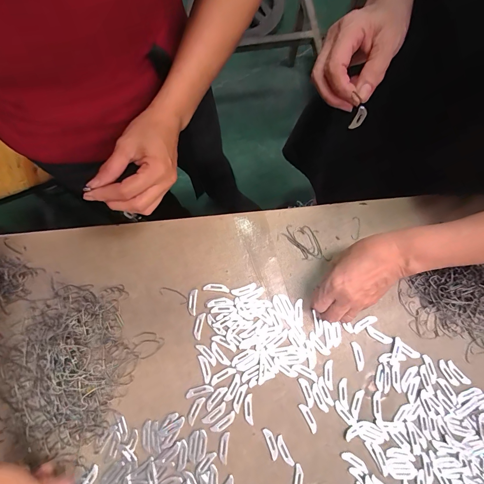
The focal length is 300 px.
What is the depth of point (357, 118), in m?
0.312
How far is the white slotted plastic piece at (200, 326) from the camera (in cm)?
40.4
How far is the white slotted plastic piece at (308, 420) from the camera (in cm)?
37.7
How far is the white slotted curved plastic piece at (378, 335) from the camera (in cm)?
40.5
